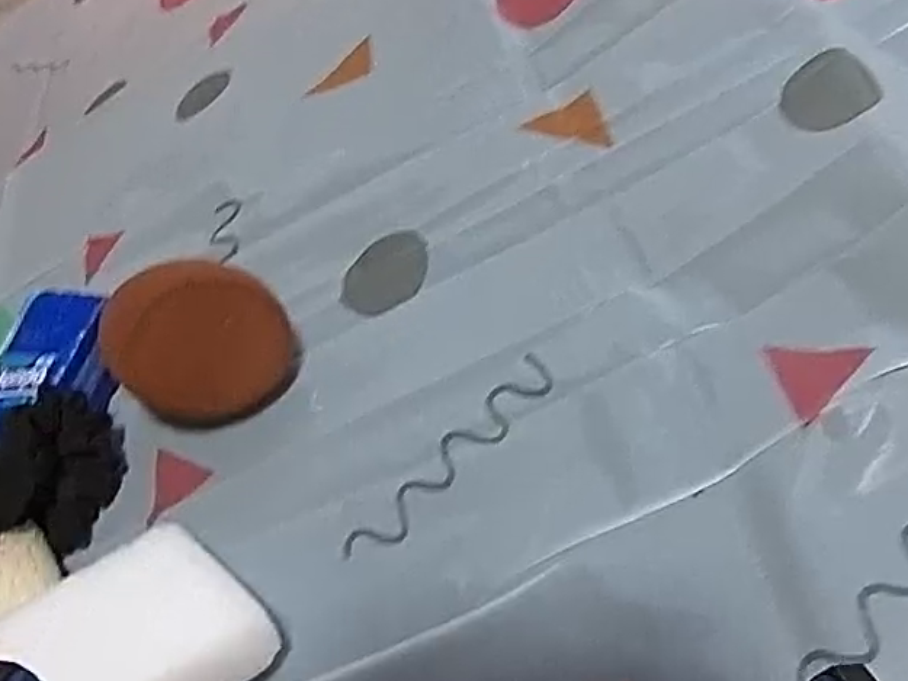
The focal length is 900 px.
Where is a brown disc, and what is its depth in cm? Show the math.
Position in the image: (196, 339)
Endpoints: (145, 270), (252, 413)
Apparent size = sqrt((252 - 145)**2 + (413 - 270)**2) = 179 px
True size ~ 5.3 cm
Depth = focal length * true size / apparent size = 900 * 5.3 / 179 = 26.6 cm
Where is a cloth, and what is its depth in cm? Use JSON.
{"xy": [827, 161], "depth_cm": 21.2}
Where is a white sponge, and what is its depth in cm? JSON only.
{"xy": [148, 633], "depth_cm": 20.4}
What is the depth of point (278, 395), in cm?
26.4
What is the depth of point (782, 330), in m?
0.199
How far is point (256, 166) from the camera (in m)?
0.328
